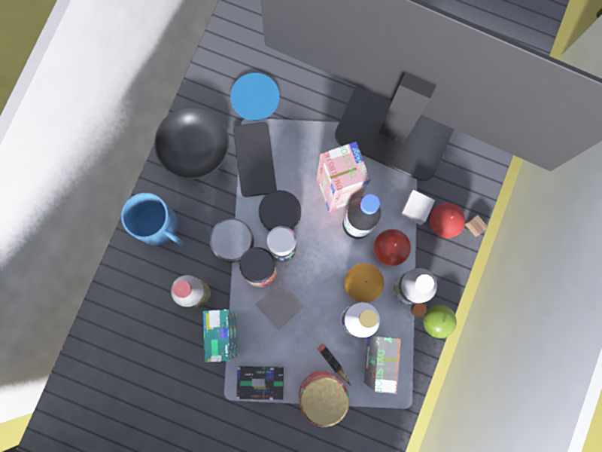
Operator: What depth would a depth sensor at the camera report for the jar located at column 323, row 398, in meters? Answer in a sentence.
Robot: I'd estimate 1.1m.
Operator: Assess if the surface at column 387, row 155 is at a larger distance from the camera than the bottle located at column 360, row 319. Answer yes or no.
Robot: yes
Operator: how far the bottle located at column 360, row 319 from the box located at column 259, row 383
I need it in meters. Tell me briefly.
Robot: About 0.3m apart.
